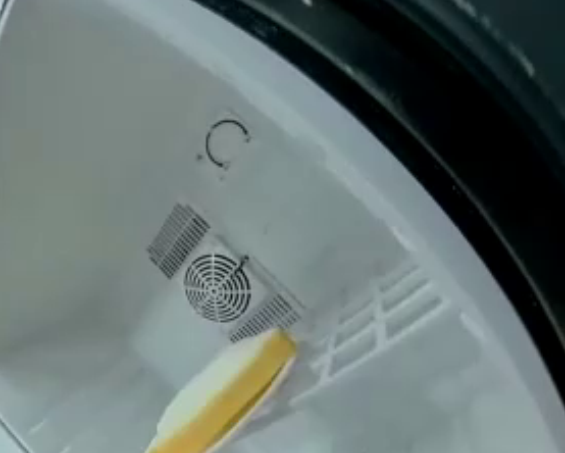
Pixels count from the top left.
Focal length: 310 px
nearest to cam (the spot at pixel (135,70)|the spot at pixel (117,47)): the spot at pixel (117,47)
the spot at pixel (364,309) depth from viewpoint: 0.190 m
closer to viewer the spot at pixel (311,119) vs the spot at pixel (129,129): the spot at pixel (311,119)
